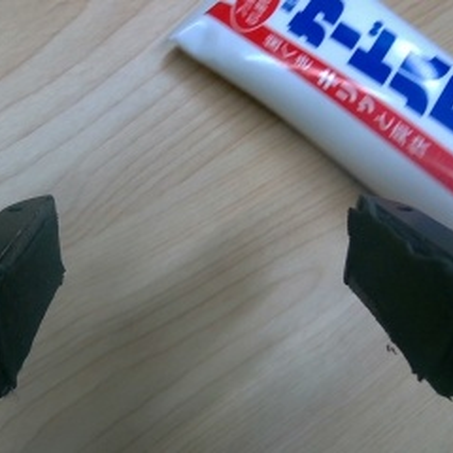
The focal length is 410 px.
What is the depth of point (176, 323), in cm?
12.3
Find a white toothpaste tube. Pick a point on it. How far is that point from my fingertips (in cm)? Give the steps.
Where the fingertips would meet: at (212, 234), depth ~ 11.2 cm
White toothpaste tube: at (450, 151), depth ~ 11.1 cm
Ahead = object depth - fingertip depth = 11.1 - 11.2 = -0.1 cm
Right of the fingertips ~ 6.5 cm
Down from the fingertips ~ -2.2 cm
Total distance = sqrt(ahead**2 + right**2 + down**2) = sqrt((-0.1)**2 + 6.5**2 + (-2.2)**2) = 6.9 cm
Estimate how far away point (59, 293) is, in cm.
12.1
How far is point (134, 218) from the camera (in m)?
0.127
